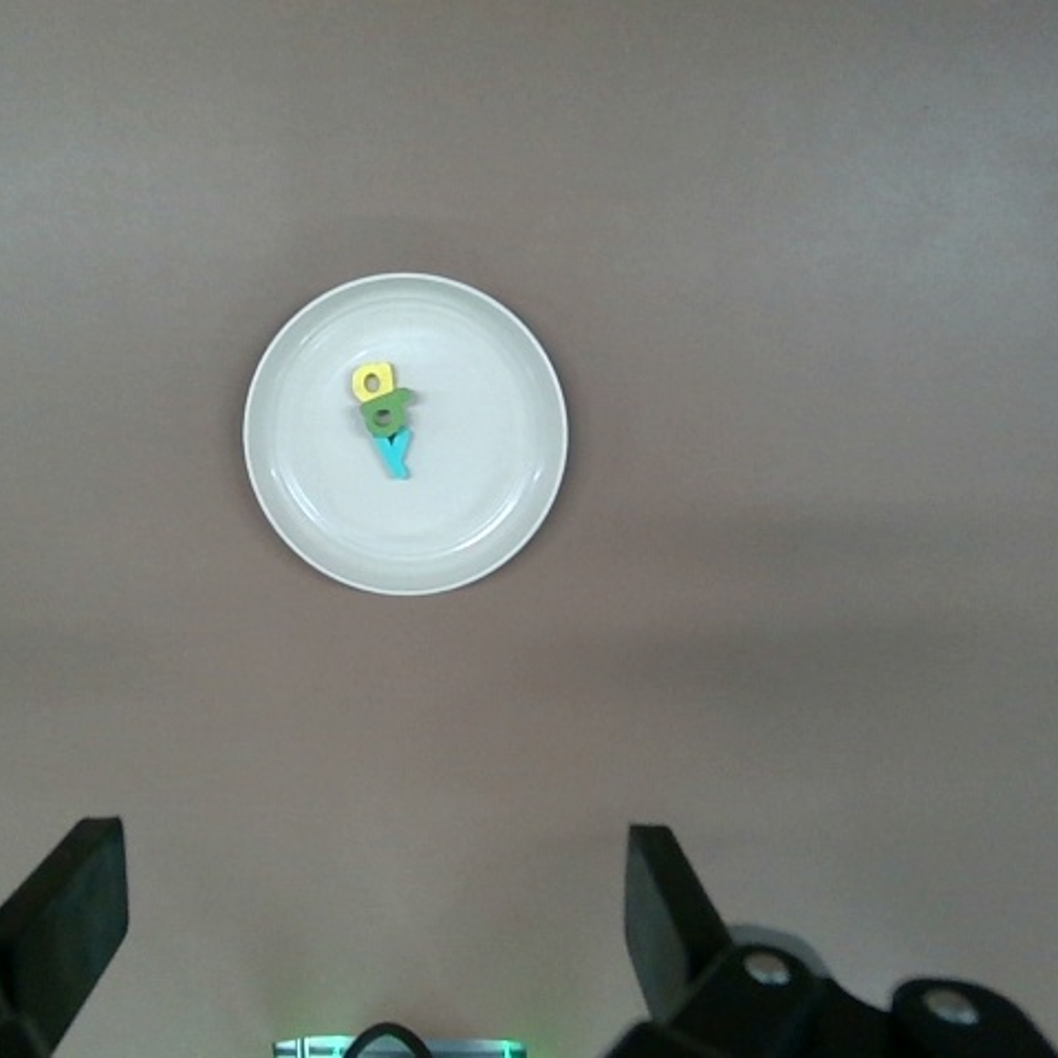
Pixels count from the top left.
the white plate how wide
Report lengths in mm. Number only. 198
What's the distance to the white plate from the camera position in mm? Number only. 540
